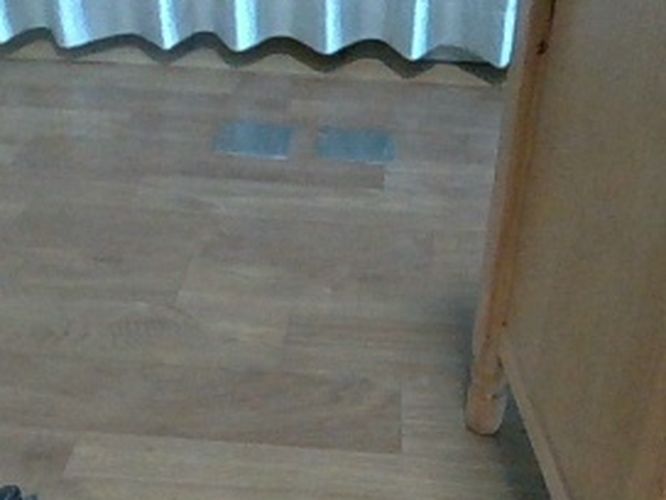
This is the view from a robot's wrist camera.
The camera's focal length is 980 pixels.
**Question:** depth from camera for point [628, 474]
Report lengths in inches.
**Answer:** 22.0 in.

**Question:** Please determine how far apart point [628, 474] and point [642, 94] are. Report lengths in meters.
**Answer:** 0.215 m.

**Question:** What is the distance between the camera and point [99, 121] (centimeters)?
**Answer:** 171.3 cm.

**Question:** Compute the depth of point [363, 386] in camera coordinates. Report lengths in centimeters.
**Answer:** 104.7 cm.

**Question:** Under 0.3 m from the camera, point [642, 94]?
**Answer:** No.

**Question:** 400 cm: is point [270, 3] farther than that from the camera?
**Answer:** No.

